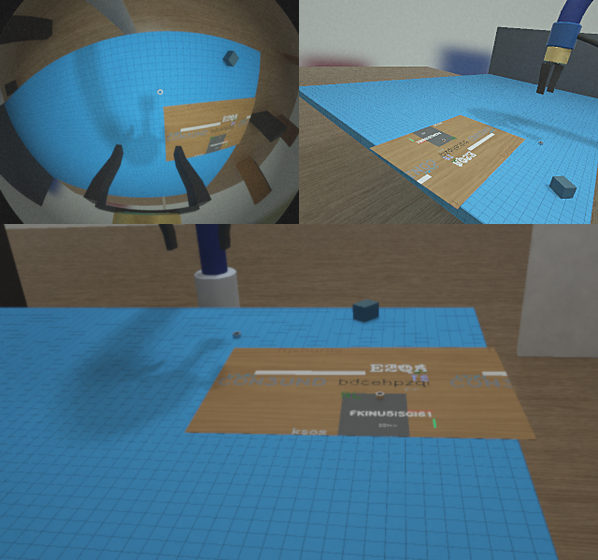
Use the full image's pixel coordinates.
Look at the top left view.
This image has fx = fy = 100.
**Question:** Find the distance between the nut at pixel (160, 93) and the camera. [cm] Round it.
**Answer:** The nut at pixel (160, 93) lies at roughly 26 cm from the camera.

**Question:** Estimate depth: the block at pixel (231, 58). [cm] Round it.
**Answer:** The block at pixel (231, 58) sits 18 cm from the camera.

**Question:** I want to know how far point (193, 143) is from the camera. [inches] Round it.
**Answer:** The camera is separated from point (193, 143) by 14 in.

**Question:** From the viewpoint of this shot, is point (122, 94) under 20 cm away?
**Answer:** no

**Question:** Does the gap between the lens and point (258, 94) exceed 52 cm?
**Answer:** yes

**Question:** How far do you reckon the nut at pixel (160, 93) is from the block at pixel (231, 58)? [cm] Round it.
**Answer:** The direct distance between the nut at pixel (160, 93) and the block at pixel (231, 58) works out to 21 cm.

